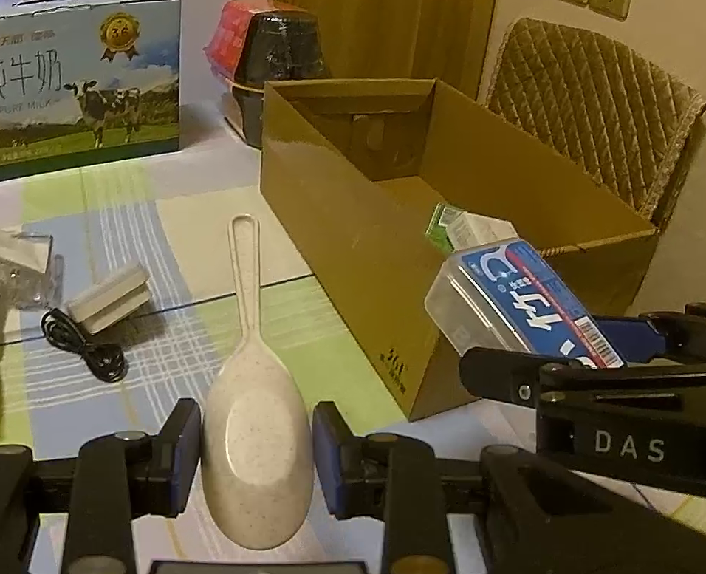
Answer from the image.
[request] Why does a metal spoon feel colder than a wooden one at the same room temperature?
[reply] Metal conducts heat away from your hand faster than wood does.
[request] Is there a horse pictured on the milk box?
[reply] No, it's a cow
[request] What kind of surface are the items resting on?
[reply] They are on a table covered with a multicoloured checked cloth.
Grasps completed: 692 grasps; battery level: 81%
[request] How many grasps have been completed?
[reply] 692 grasps
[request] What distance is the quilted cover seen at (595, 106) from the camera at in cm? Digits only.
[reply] 82.8
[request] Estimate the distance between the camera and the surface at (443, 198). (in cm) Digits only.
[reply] 64.2
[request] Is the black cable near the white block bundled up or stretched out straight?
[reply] Bundled up
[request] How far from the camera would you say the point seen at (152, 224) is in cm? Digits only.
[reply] 51.6
